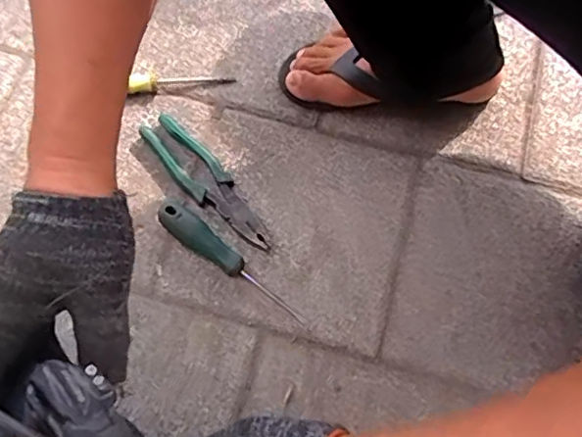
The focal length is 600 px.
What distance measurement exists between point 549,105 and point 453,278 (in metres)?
0.267

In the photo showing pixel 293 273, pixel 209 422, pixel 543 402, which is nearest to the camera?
pixel 543 402

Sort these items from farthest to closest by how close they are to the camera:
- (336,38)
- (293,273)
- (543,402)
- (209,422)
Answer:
(336,38) > (293,273) > (209,422) > (543,402)

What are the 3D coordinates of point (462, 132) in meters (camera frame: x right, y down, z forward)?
(0.210, -0.105, 0.727)

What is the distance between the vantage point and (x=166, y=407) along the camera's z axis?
1.957 ft

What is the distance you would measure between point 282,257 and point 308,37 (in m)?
0.298

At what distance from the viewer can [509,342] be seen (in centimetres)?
62.8

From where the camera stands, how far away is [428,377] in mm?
613

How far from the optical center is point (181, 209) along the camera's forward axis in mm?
638

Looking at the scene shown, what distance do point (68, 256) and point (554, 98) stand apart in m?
0.636

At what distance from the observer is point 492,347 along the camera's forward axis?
0.627 metres

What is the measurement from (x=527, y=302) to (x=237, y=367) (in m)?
0.320

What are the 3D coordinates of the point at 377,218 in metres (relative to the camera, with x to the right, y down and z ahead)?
(0.099, -0.001, 0.682)

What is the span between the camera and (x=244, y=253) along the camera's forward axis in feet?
2.174

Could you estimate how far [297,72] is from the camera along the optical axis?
71.6 centimetres

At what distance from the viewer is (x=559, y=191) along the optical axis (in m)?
0.698

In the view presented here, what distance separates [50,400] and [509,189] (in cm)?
56.1

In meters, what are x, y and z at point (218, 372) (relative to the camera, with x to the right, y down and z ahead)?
(-0.074, 0.159, 0.612)

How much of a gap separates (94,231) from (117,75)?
0.335ft

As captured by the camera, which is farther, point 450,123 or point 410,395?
point 450,123

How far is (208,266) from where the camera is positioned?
0.653 meters

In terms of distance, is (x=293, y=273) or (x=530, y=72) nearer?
(x=293, y=273)

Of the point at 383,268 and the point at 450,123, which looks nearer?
the point at 383,268
